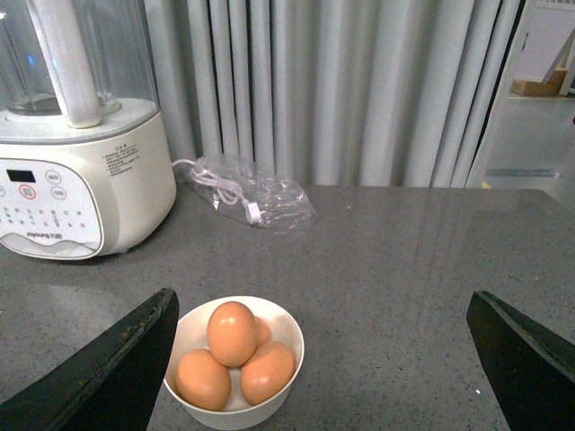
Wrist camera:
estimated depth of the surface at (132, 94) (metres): 0.558
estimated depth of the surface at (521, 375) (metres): 0.080
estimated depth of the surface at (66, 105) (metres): 0.383
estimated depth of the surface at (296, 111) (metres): 0.638
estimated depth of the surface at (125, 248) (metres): 0.466
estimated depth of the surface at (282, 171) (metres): 0.685
